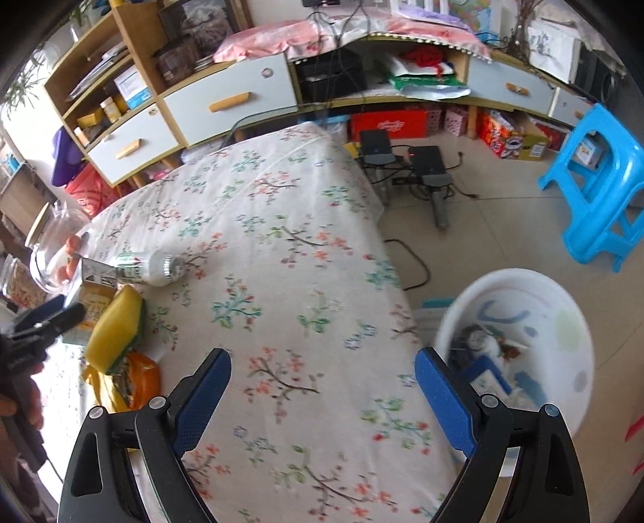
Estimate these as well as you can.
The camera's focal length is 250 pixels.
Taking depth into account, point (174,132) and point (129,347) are 72.9 centimeters apart.
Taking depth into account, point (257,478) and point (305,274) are 16.3 centimeters apart.
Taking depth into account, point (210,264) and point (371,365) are 17.0 centimeters apart.
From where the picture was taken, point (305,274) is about 19.9 centimeters away.
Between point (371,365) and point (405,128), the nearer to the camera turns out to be point (371,365).
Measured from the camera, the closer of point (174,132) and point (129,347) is point (129,347).
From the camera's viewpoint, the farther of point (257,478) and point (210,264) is point (210,264).
